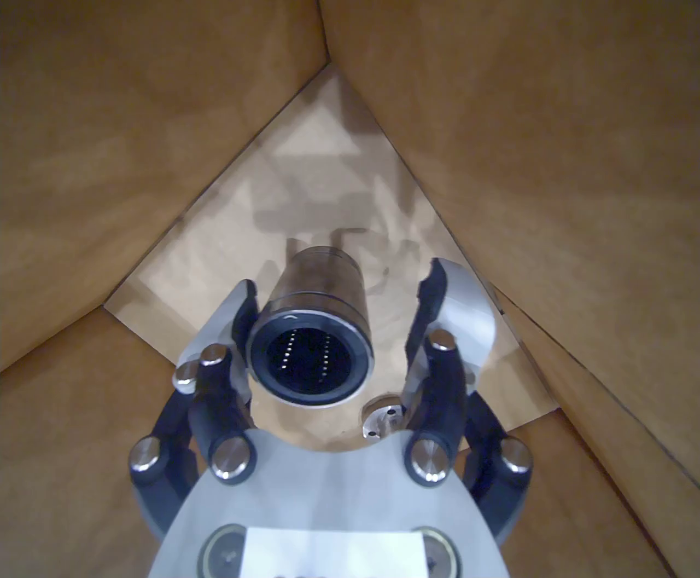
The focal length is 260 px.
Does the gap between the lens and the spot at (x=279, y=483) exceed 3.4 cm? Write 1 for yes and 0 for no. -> 1
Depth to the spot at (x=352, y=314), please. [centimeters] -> 9.7 cm or so.
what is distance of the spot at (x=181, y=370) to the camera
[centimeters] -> Depth: 8.2 cm.
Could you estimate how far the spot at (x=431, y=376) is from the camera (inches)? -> Around 3.0 in.
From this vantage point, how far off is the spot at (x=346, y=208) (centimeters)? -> That's 14.0 cm.
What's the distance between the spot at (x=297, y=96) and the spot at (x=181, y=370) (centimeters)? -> My estimate is 12.4 cm.
